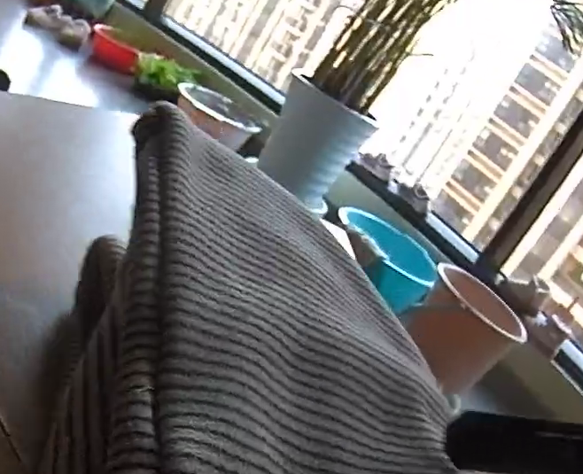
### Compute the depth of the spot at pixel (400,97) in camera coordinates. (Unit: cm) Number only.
231.2

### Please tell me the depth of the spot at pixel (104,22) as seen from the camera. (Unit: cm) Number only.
315.2

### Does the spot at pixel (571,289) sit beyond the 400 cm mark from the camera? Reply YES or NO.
NO

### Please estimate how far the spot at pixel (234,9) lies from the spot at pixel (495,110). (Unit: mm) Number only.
1319

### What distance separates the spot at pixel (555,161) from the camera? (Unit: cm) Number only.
200.9

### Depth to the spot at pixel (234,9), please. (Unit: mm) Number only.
2878

